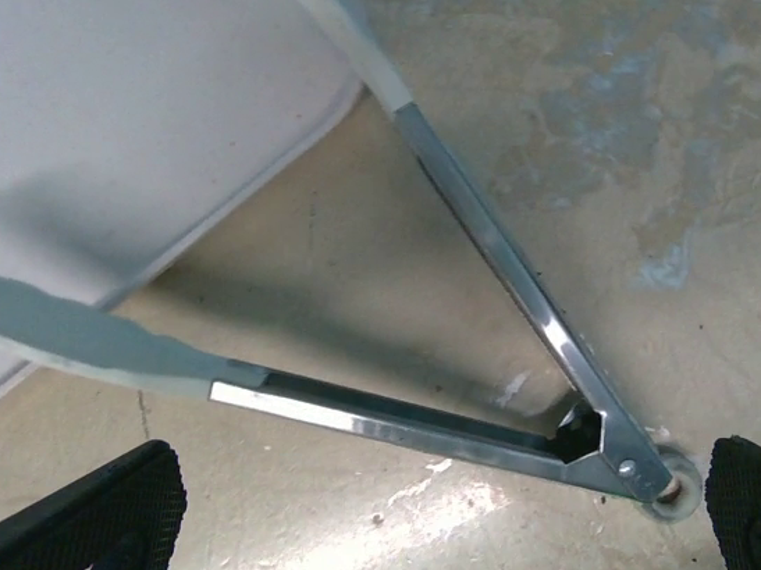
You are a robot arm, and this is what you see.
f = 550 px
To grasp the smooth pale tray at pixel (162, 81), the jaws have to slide left.
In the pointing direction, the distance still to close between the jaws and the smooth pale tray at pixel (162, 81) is 0.121m.
